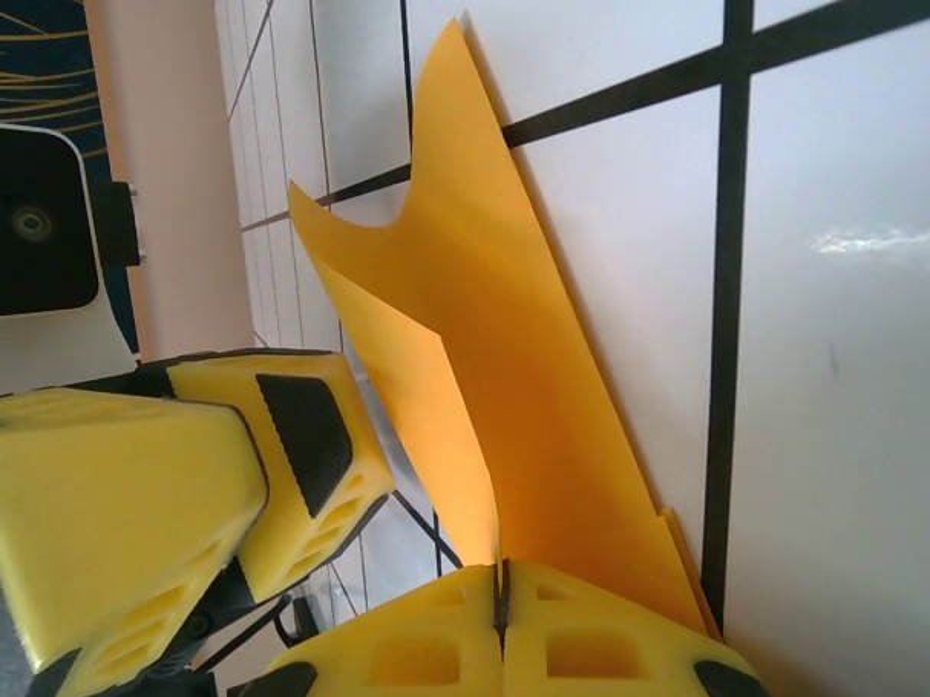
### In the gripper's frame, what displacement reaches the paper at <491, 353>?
0.1 inches to the left, then 1.0 inches up, then 1.4 inches forward

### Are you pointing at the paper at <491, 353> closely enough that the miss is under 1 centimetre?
no

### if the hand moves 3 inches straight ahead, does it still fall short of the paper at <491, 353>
no

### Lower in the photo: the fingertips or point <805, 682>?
point <805, 682>

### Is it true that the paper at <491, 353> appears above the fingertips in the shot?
yes

